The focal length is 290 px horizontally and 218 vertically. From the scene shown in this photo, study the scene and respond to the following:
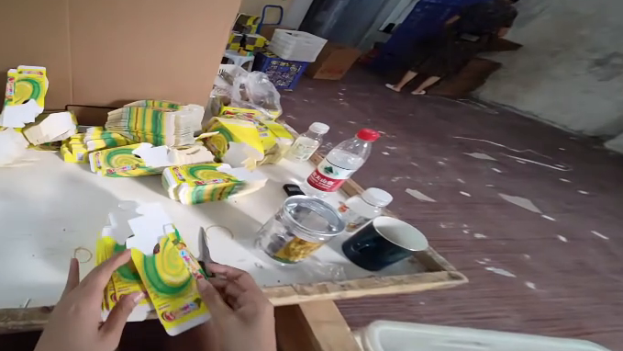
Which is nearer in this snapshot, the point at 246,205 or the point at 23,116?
the point at 23,116

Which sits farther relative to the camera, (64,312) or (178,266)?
(178,266)

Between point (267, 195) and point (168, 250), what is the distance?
1.190 feet

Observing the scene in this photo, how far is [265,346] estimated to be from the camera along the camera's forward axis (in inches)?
11.94

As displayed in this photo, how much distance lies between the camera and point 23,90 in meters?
0.364

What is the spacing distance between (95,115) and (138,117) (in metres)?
0.218

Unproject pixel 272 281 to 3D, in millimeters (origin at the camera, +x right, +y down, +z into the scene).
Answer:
(-63, 223, 519)

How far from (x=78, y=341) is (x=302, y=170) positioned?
68.3 cm

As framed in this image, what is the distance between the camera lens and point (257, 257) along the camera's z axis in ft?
1.775

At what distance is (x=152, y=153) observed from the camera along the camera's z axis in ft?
1.606

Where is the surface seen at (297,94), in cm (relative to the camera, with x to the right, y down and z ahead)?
(-9.5, -118.0, 341.1)

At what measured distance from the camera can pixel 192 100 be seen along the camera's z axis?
685mm

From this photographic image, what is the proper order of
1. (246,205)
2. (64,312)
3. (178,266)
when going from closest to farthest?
1. (64,312)
2. (178,266)
3. (246,205)

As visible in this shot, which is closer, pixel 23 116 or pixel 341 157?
pixel 23 116

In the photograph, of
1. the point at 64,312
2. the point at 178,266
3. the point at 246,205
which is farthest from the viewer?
the point at 246,205

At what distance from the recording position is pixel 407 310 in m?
1.469

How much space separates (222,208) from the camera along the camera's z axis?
59.8 centimetres

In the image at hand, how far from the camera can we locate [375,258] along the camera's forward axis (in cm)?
62.9

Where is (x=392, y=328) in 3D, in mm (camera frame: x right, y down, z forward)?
(98, 303, 598)

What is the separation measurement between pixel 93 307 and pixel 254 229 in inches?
14.81

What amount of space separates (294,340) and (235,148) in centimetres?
43.1

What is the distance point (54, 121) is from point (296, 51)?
2.864 metres

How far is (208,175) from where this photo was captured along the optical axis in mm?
513
